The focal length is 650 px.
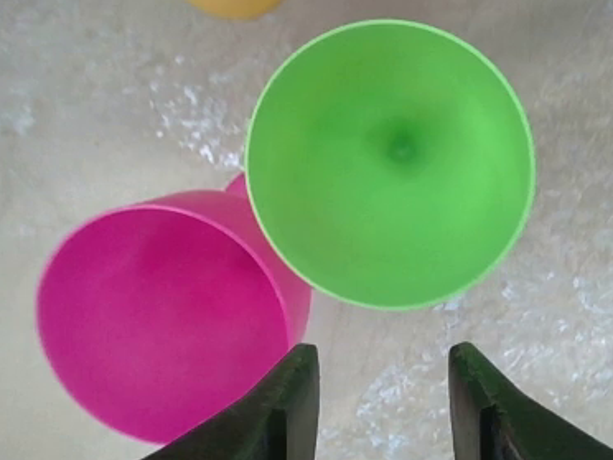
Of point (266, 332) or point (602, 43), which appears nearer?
point (266, 332)

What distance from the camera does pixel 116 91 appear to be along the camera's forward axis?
37.3 centimetres

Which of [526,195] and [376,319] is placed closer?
[526,195]

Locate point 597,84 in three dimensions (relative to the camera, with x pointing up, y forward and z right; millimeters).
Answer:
(75, 322, 149)

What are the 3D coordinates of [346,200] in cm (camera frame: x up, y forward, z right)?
(1.1, 24.8, 1.6)

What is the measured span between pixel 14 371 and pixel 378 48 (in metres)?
0.334

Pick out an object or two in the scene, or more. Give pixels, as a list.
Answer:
- green glass (394, 164)

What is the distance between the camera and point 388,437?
1.250 feet

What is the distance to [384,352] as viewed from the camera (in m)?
0.371

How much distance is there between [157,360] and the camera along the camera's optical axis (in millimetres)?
253

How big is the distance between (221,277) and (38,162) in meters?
0.151

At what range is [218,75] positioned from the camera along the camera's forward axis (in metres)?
0.360

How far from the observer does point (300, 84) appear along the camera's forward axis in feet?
0.655

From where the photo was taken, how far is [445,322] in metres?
0.360

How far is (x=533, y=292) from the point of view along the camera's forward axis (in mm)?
347

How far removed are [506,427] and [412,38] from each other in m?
0.129

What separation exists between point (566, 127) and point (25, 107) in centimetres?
29.5

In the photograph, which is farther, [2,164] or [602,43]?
[2,164]
